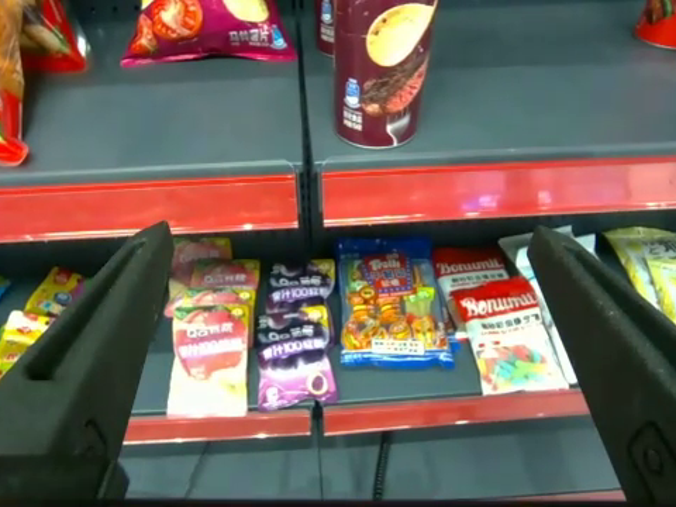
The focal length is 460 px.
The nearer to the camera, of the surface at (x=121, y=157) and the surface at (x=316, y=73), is the surface at (x=121, y=157).
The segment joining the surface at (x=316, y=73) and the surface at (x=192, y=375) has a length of 441 mm.
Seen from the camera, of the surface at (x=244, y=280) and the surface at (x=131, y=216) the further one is the surface at (x=244, y=280).
